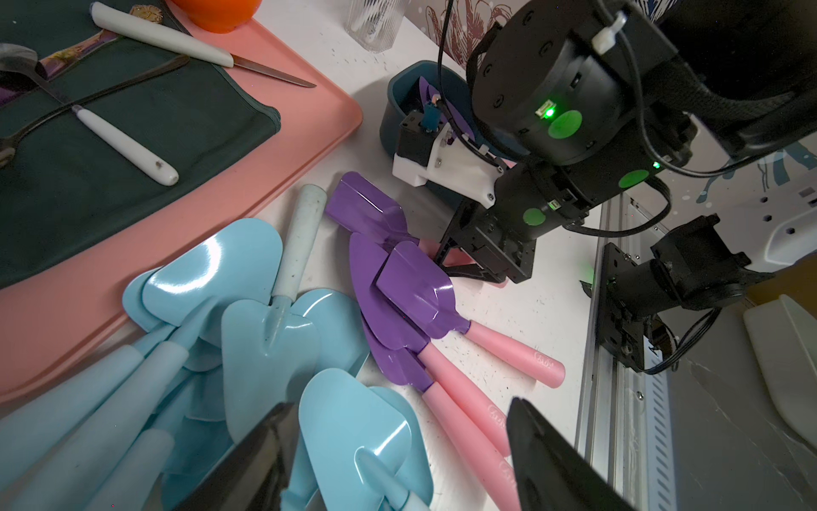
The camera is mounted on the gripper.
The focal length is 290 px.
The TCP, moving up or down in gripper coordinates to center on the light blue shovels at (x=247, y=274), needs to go 25 mm down.
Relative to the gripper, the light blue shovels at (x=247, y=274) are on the left.
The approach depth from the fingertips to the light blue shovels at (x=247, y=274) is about 123 mm.
